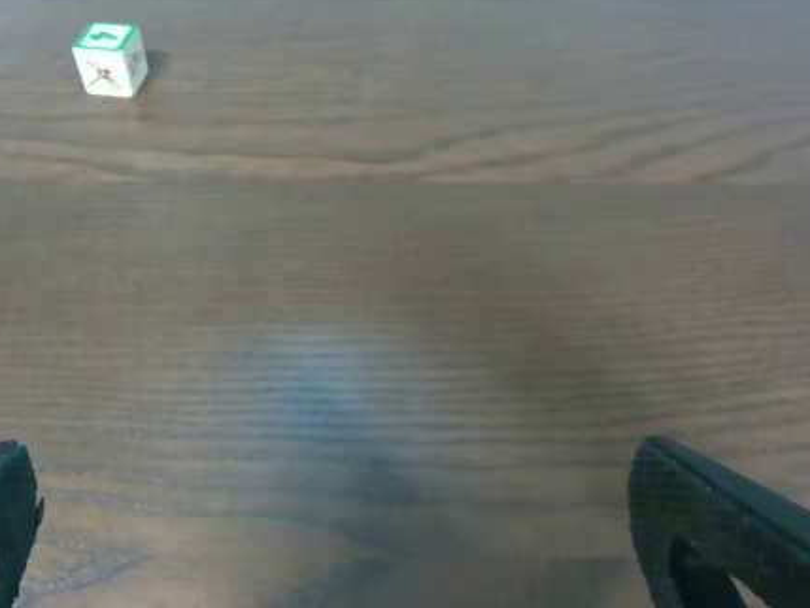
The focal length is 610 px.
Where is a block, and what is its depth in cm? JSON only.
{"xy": [108, 50], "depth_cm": 33.4}
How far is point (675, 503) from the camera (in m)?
0.081
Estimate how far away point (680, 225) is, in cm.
29.4
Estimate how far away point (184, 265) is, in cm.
27.8
